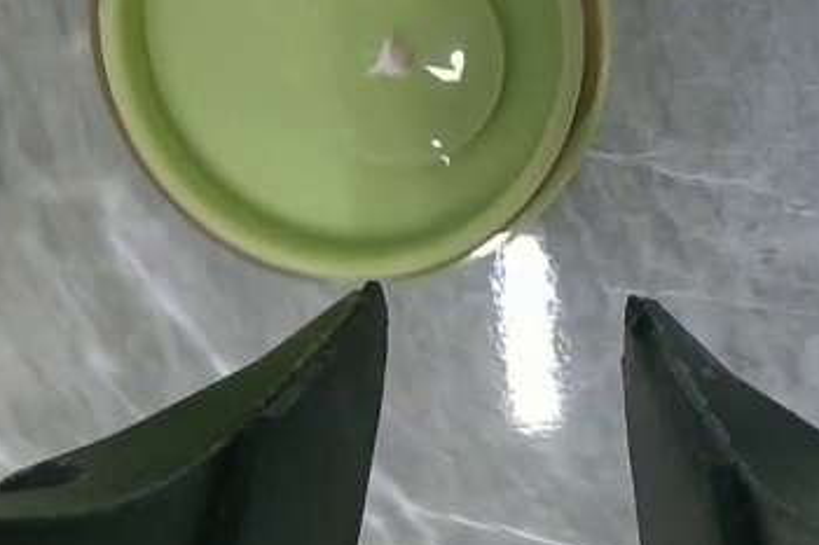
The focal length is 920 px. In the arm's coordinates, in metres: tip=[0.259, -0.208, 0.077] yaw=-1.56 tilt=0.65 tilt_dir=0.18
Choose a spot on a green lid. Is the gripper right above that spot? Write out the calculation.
Green lid: at (342, 26)
Going straight down, the gripper lands at: (554, 215)
Error right in the picture ~ -0.044 m
Error up in the picture ~ 0.043 m
Picture right, in the arm's axes = (cos(yaw), sin(yaw)) = (cos(-1.56), sin(-1.56)) = (0.011, -1.000)
Picture up, in the arm's axes = (-sin(yaw), cos(yaw)) = (1.000, 0.011)
Move = error right * picture right + error up * picture up = -0.044 * (0.011, -1.000) + 0.043 * (1.000, 0.011) = (0.043, 0.044) m
Goal = tip + move = (0.259, -0.208) + (0.043, 0.044) = (0.302, -0.164) m
Distance to move = sqrt(0.043**2 + 0.044**2) = 0.062 m
Lined up (within 0.02 m)? 0.062 >= 0.02, so no
